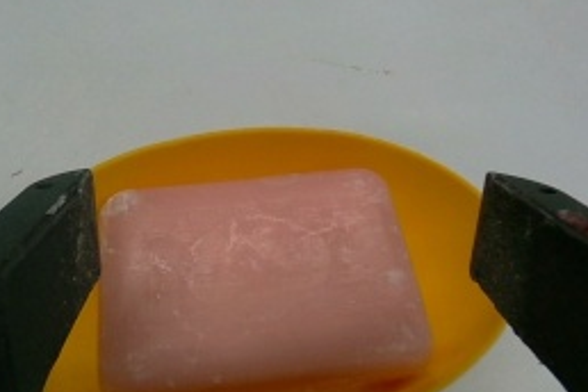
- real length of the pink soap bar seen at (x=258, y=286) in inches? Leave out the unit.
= 2.9
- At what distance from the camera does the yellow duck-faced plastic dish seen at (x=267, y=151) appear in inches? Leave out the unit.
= 5.4
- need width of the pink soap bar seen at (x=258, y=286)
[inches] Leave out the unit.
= 1.9
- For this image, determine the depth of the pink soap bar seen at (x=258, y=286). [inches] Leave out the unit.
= 4.5
